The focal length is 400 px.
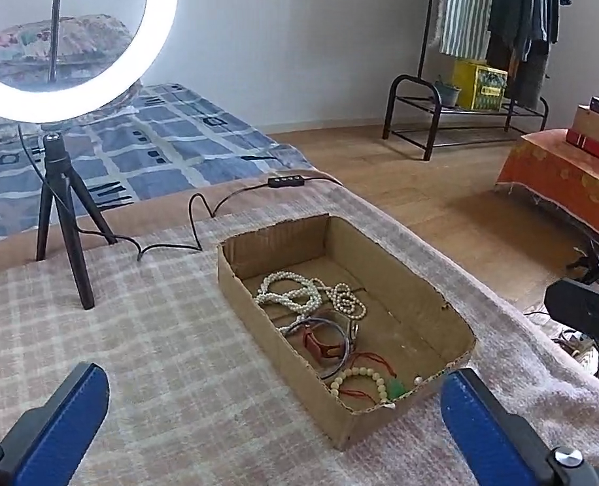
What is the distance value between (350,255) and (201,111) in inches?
35.55

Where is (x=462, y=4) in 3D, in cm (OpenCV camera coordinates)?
(87.4, -124.6, 172.4)

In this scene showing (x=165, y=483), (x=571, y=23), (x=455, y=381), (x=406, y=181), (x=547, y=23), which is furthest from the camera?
(x=571, y=23)

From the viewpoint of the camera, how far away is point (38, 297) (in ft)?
1.379

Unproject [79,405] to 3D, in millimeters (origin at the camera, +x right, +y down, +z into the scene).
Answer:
(-57, 43, 88)

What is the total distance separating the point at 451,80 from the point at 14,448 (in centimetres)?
253.2

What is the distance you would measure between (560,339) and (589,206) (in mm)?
758

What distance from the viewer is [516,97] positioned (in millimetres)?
2233

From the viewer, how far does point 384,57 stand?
7.051ft

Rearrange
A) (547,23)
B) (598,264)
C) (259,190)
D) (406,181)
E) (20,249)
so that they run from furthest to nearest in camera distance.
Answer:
(547,23), (406,181), (598,264), (259,190), (20,249)

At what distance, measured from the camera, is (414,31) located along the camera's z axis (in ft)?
7.048

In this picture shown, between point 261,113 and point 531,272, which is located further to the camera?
point 261,113

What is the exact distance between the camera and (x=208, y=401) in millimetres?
343

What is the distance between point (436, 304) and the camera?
0.414 m

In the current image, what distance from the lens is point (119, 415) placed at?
0.314m

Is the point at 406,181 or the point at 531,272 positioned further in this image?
the point at 406,181

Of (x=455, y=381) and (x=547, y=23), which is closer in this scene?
(x=455, y=381)

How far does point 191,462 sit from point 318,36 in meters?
2.001

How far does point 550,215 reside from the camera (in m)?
1.601

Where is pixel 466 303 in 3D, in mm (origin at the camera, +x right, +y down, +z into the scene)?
(221, 78, 495)

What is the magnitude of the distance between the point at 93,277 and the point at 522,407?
527 millimetres

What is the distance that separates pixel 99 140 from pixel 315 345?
85.0cm

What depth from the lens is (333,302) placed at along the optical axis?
0.468 m
